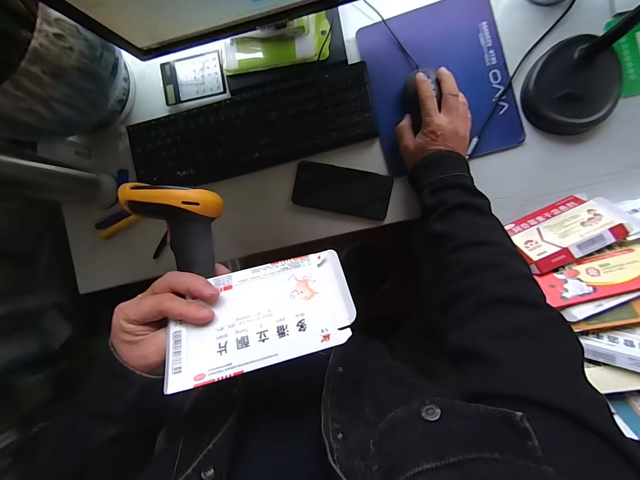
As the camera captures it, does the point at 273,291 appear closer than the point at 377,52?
Yes

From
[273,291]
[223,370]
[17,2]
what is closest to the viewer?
[223,370]

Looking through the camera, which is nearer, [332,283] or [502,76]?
[332,283]

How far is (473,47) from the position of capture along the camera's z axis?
443mm

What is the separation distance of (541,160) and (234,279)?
0.487 m

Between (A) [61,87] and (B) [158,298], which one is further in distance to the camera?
(A) [61,87]

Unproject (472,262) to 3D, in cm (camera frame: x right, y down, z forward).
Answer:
(16.8, 2.5, 31.1)

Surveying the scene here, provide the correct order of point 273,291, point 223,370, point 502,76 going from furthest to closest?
1. point 502,76
2. point 273,291
3. point 223,370

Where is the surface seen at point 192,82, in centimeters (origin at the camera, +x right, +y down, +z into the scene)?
(-22.5, -27.8, 50.0)

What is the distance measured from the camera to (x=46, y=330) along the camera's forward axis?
617 mm

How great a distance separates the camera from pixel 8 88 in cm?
34.4

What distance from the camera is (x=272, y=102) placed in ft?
1.531

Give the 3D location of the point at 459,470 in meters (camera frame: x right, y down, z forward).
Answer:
(0.087, 0.144, 0.176)

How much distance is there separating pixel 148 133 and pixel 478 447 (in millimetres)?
596

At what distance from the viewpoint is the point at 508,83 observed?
1.428ft

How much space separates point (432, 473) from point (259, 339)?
6.07 inches

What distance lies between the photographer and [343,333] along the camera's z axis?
0.254 metres

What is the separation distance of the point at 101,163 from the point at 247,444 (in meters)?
0.542

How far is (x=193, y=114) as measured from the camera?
483 mm

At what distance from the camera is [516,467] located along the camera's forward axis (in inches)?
6.82

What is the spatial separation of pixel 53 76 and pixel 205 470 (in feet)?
1.570

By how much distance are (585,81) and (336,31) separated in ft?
1.227

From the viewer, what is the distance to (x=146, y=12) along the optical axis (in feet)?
1.209
